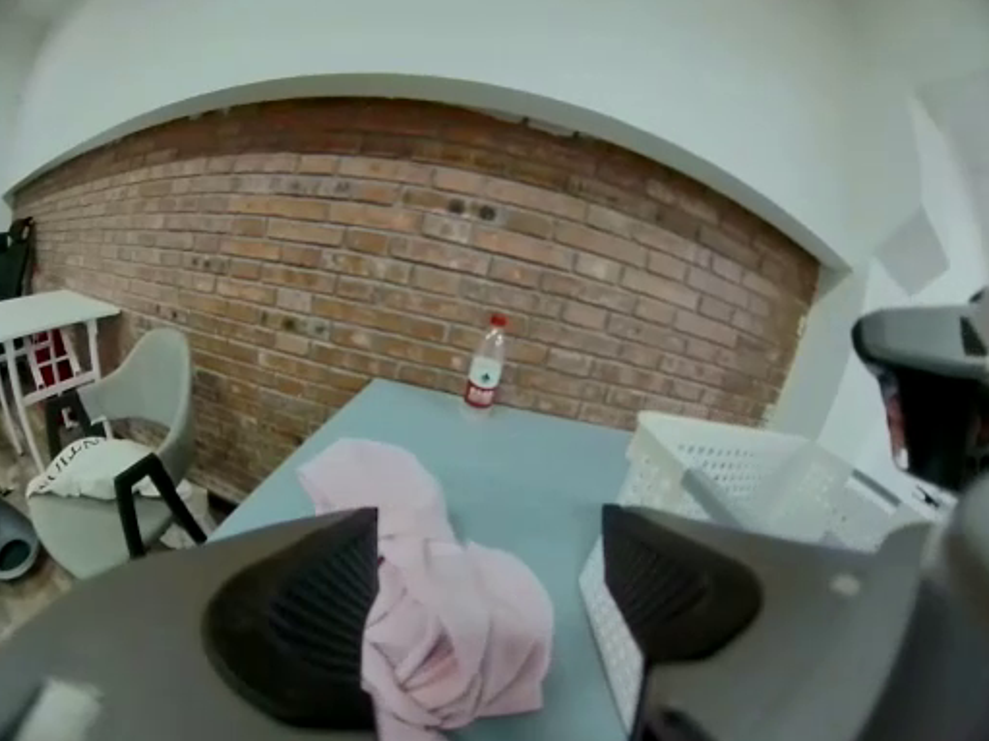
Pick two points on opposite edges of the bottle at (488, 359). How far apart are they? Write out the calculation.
Actual span ≈ 20.1 cm
Opposite edges: (476, 408), (499, 315)
Span in the image = √((499 - 476)² + (408 - 315)²) = 96 px
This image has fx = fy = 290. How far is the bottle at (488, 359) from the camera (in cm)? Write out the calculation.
Distance from the camera = focal length × actual span / span in the image = 290 × 20.1 / 96 = 60.7 cm
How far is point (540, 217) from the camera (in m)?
0.62
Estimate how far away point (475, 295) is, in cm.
67.1
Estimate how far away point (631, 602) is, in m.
0.07
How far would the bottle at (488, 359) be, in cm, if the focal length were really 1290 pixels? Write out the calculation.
Distance from the camera = focal length × actual span / span in the image = 1290 × 20.1 / 96 = 270.1 cm
